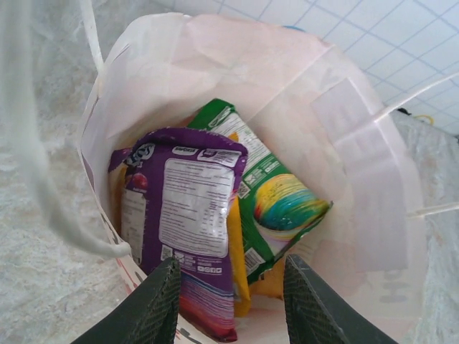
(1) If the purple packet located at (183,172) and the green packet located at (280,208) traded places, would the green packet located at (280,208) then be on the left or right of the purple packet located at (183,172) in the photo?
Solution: left
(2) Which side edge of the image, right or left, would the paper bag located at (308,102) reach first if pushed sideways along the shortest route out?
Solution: right
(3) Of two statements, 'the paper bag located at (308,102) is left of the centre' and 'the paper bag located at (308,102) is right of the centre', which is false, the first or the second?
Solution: the first
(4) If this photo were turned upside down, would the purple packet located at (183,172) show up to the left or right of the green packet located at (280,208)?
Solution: right
